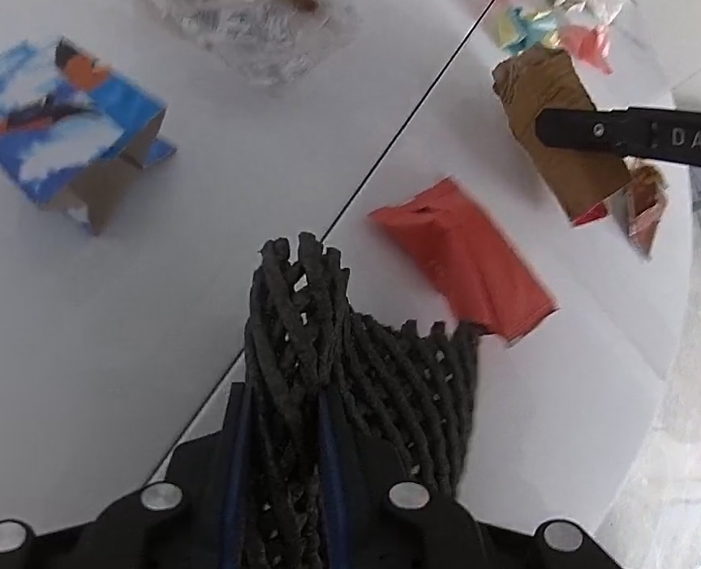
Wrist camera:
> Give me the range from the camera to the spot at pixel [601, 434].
0.236 meters
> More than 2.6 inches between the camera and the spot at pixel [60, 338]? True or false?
True
